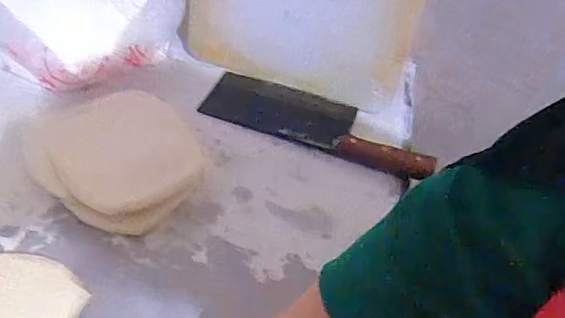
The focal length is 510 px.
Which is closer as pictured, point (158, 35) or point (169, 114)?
point (169, 114)

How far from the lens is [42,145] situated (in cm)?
54.3

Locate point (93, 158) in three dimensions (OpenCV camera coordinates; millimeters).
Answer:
(-209, -1, 555)

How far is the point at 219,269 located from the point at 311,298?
167 mm

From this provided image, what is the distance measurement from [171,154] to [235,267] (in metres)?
0.163

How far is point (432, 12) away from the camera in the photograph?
67.8cm

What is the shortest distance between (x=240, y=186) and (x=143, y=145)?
12.3 cm

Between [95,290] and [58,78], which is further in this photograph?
[58,78]

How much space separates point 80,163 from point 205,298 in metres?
0.204

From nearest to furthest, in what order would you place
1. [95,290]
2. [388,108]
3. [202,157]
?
[95,290] → [202,157] → [388,108]

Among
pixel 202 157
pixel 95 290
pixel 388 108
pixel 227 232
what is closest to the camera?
pixel 95 290

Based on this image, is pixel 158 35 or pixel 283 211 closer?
pixel 283 211

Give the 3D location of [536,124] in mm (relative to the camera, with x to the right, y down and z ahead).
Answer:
(141, -19, 293)

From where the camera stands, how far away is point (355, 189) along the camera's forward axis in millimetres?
593

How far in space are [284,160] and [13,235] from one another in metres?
0.306

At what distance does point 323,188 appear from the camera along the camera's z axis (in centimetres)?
59.3

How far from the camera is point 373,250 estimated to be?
34.2cm

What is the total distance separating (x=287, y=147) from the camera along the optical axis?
0.625 meters

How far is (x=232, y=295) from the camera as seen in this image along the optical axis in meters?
0.489

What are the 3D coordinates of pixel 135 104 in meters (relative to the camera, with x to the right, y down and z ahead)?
(-0.176, -0.065, 0.606)

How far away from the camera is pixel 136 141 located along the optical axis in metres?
0.584

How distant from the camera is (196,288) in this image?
489 mm

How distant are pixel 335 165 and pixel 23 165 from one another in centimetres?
35.0
